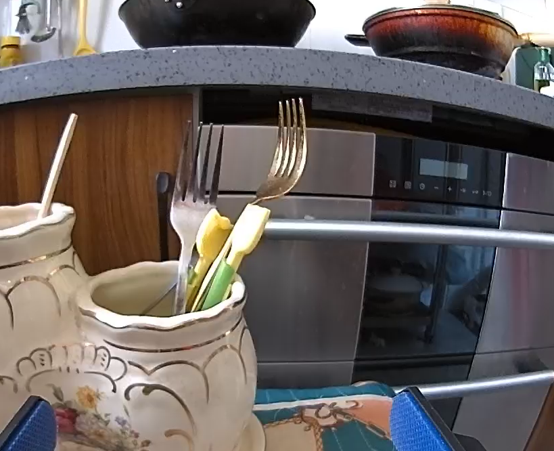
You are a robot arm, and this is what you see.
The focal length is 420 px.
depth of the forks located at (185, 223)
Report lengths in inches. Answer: 8.4 inches
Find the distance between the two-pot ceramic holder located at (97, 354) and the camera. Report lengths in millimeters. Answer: 161 millimeters
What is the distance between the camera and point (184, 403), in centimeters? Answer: 15.9 centimeters
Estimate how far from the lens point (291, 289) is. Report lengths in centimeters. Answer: 49.4 centimeters
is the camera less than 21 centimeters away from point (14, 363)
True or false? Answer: True
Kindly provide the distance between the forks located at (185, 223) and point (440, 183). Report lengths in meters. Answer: 0.378 meters
